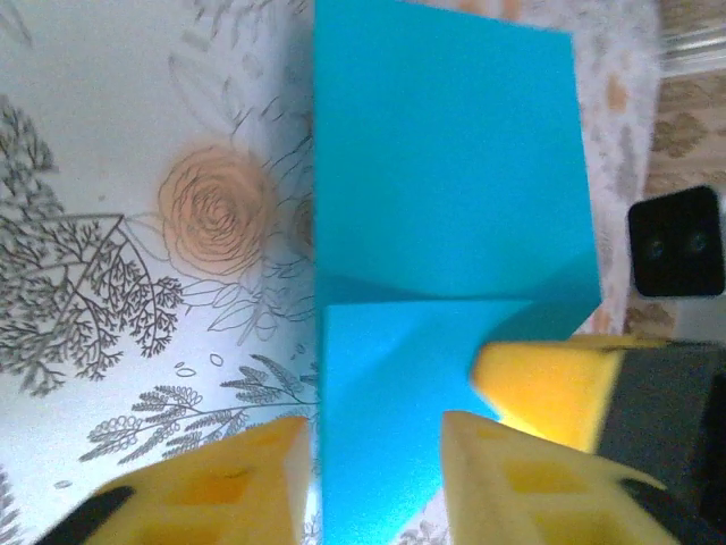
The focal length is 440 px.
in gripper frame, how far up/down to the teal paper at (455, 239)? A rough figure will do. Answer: Up 2 centimeters.
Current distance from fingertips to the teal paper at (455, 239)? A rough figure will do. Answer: 7 centimeters.
